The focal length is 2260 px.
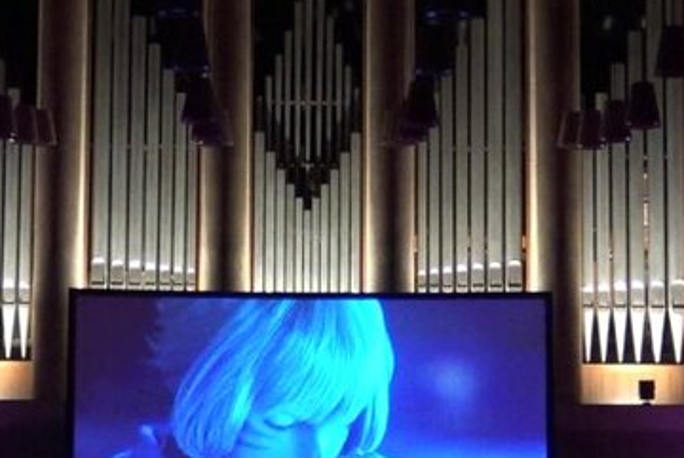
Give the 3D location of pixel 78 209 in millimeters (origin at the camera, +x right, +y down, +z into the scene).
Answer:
(-2163, -156, 18566)

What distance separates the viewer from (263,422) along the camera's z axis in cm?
1751

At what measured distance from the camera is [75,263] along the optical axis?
1852cm

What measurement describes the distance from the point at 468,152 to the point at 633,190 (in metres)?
1.41

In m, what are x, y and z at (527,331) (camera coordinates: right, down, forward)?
(1.45, 0.80, 17.69)

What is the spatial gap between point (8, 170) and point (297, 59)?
102 inches

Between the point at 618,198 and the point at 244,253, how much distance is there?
10.4 feet

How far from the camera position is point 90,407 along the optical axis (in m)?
17.6

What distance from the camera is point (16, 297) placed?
1859 cm

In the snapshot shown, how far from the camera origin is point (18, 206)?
18700 millimetres

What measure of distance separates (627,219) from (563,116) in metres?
1.08

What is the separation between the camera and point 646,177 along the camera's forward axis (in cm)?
1896

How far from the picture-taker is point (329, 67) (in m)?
19.1

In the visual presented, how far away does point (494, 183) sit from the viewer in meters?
18.9

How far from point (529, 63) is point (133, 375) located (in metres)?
4.30

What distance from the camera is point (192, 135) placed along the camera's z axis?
54.8 feet

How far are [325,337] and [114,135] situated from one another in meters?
2.69

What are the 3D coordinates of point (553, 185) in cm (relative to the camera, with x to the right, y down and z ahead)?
(174, -36, 1865)
